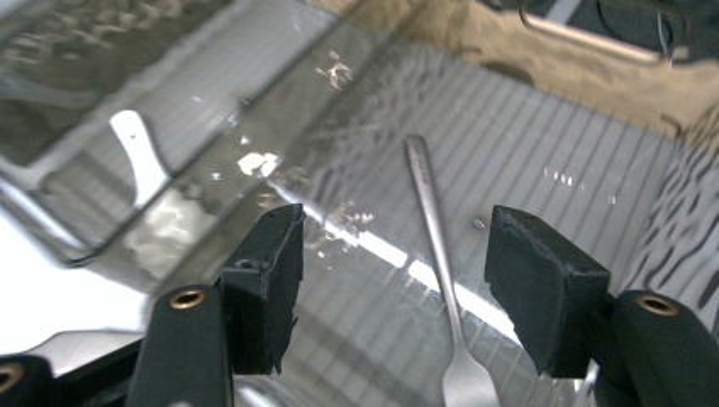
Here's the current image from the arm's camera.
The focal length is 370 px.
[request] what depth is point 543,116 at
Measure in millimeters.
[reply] I'd estimate 237mm.
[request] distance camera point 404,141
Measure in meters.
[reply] Roughly 0.233m.
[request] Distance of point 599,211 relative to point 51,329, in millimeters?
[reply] It's about 306mm.
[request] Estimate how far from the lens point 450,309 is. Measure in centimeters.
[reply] Around 18.4cm.
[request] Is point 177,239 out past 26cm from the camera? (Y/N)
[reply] N.
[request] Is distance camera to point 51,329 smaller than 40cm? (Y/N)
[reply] Y.
